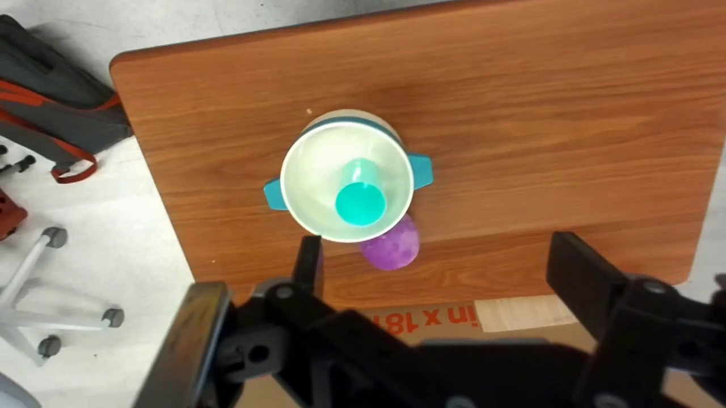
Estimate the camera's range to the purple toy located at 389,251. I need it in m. 0.427 meters.
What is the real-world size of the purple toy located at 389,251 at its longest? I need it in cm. 6.1 centimeters.
